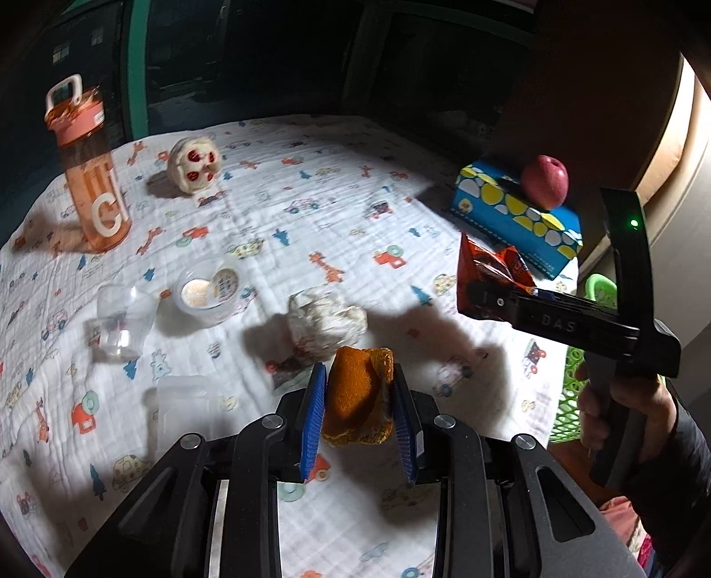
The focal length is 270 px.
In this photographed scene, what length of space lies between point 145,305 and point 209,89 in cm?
50.6

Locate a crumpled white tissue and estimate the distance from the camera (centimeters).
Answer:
(327, 320), 18.7 centimeters

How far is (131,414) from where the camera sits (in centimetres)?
15.4

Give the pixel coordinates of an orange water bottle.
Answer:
(89, 169)

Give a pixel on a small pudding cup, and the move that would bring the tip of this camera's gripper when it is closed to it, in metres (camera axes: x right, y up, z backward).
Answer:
(207,291), offset (-0.134, 0.044, -0.093)

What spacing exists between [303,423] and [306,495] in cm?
12.8

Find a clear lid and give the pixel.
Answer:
(180,409)

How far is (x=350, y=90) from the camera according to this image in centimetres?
64.1

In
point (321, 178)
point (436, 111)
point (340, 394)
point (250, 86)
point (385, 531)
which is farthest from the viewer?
point (436, 111)

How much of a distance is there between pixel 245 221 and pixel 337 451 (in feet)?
0.920

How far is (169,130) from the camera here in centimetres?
38.7

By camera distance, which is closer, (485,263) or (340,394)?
(340,394)

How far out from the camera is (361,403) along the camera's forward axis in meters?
0.107

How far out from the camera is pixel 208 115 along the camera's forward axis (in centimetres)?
43.2

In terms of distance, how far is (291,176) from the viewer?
40.6cm

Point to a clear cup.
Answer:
[122, 320]

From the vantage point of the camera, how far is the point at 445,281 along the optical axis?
0.313 meters

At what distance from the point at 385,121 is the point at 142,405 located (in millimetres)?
870

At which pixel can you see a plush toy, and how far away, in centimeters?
(196, 165), 29.8 centimeters

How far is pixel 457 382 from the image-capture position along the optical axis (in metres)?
0.232

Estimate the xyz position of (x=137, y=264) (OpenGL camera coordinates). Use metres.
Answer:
(-0.255, 0.045, -0.244)

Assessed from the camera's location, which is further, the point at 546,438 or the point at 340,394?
the point at 546,438

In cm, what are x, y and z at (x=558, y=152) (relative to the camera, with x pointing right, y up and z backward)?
(38.2, 28.2, -34.8)
